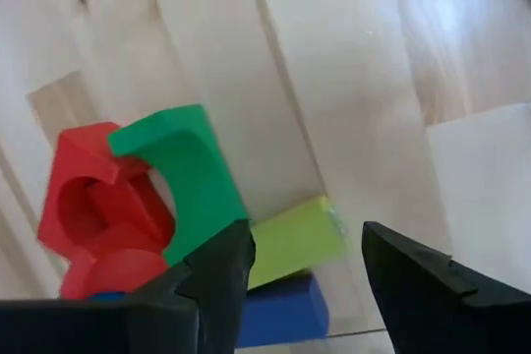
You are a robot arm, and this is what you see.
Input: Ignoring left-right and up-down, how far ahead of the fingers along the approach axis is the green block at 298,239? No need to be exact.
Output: 0.02 meters
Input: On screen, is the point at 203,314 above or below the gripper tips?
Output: below
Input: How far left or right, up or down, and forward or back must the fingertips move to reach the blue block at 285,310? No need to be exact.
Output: left by 0.01 meters, down by 0.05 meters, forward by 0.02 meters
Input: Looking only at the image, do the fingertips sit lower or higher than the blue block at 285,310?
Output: higher
